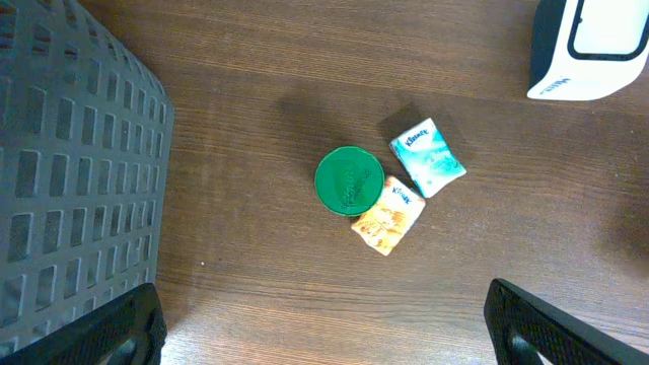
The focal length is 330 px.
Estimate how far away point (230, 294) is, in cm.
39.4
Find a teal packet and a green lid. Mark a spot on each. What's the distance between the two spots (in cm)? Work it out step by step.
Teal packet: pixel (420, 148), depth ≈ 36.1 cm
Green lid: pixel (350, 177), depth ≈ 31.0 cm
Gap in the image plane ≈ 8.7 cm
Depth gap = 36.1 − 31.0 = 5.1 cm
Distance = √(gap in the image plane² + depth gap²) = √(8.7² + 5.1²) = 10.1 cm
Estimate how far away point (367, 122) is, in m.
0.394
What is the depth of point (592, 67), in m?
0.324
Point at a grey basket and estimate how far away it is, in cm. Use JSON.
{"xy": [86, 110], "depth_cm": 24.0}
